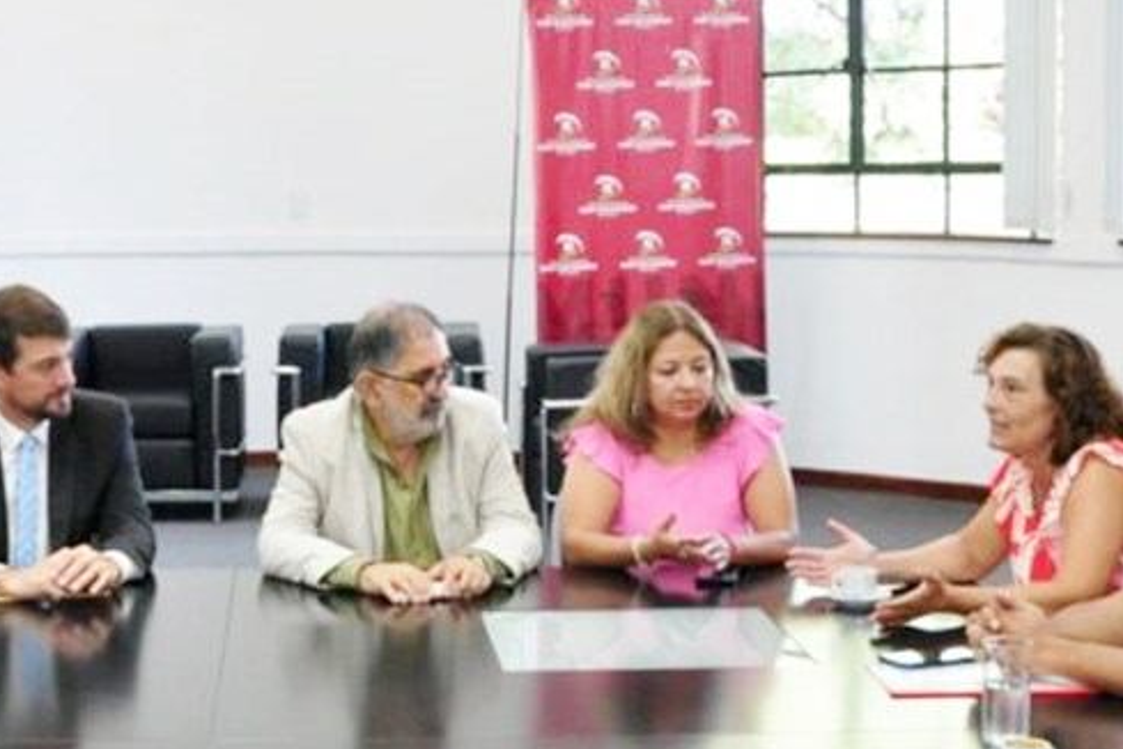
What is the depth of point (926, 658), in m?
3.553
